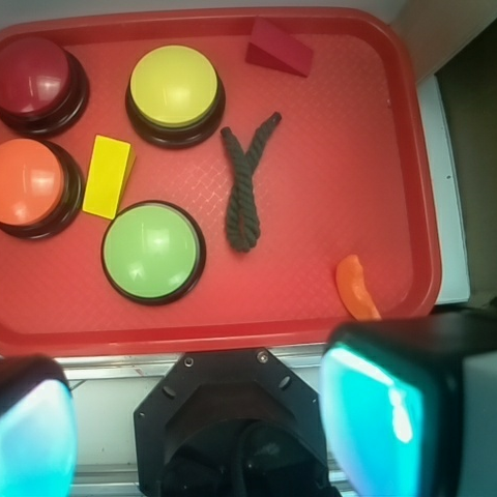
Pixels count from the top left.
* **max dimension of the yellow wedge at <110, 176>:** 6.5cm
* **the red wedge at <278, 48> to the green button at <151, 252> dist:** 22.0cm
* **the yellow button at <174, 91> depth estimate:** 27.5cm
